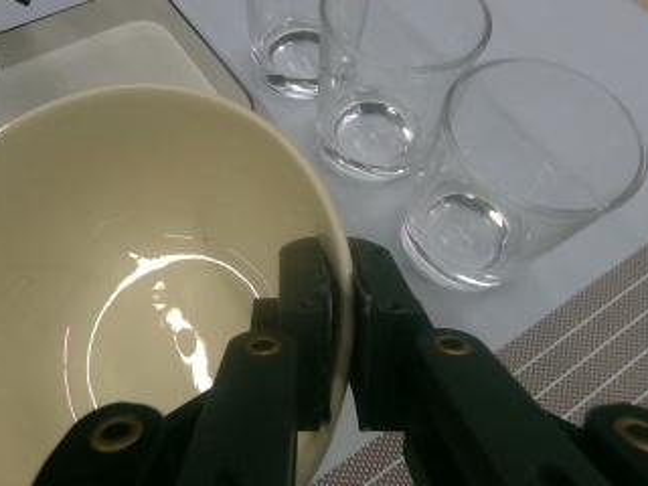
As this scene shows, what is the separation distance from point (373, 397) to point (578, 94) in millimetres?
163

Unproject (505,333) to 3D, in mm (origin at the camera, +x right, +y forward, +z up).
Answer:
(86, 218, -43)

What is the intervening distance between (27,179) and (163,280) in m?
0.062

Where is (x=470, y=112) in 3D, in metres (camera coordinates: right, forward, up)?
(0.063, 0.197, 0.057)

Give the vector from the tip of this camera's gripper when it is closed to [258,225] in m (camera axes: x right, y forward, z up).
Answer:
(-0.021, 0.025, 0.014)

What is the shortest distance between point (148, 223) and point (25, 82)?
0.602 feet

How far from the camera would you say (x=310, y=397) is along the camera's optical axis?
7.4 cm

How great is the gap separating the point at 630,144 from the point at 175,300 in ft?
0.579

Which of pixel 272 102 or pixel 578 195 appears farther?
pixel 272 102

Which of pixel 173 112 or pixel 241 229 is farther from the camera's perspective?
pixel 241 229

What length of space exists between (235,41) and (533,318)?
24.8cm

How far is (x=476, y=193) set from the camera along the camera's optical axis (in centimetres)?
15.8

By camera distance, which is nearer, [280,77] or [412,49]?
[412,49]

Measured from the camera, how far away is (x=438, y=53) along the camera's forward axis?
228mm

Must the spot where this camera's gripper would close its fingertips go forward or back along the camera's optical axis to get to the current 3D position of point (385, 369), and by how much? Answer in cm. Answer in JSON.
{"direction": "back", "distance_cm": 3.6}

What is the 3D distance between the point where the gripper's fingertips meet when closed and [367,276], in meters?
0.028

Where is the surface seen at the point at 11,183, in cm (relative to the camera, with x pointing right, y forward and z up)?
(-8.2, 10.8, 1.6)

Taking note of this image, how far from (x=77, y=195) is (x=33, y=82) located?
186mm

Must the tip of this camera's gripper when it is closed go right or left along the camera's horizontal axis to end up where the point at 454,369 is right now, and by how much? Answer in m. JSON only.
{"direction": "right", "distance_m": 0.019}

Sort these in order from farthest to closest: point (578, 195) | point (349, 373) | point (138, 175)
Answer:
point (578, 195), point (138, 175), point (349, 373)

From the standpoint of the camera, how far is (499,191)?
0.496ft

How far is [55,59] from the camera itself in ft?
0.866

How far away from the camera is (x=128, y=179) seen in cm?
13.0

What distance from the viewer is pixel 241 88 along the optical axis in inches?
9.45

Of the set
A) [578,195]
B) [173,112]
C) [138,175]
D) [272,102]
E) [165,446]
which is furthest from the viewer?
[272,102]

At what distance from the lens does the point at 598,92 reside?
0.579 feet

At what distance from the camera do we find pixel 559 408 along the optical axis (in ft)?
0.671
